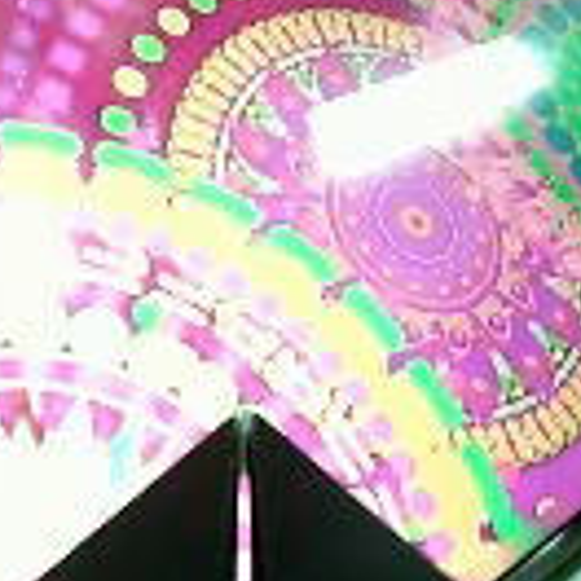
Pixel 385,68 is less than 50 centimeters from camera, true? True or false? false
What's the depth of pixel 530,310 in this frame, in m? 0.715 meters
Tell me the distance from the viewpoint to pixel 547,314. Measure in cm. 72.1 centimeters
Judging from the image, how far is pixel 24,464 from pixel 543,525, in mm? 319 millimeters
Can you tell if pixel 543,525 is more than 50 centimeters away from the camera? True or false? true
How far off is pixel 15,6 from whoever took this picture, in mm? 630 millimeters
